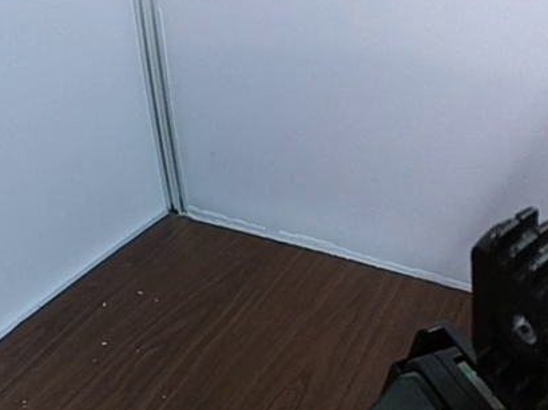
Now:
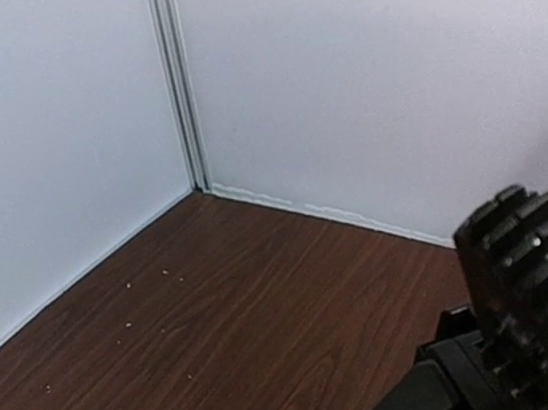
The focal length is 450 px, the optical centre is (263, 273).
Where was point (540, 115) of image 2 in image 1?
[511, 152]
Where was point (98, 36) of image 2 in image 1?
[85, 55]
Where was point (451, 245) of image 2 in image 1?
[419, 274]
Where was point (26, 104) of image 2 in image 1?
[11, 120]
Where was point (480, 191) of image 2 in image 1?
[451, 224]
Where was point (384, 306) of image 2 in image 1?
[353, 332]
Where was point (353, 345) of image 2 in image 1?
[323, 369]
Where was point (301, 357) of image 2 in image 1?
[272, 380]
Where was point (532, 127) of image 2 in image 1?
[503, 163]
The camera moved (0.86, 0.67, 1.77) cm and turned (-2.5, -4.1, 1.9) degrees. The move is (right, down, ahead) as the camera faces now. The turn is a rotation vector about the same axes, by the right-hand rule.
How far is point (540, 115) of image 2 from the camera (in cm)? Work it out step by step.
In image 1: (511, 152)
Lens distortion: too large to triangulate
Depth ≈ 48.5 cm
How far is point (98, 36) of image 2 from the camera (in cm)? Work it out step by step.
In image 1: (85, 55)
Lens distortion: too large to triangulate
Depth ≈ 62.5 cm
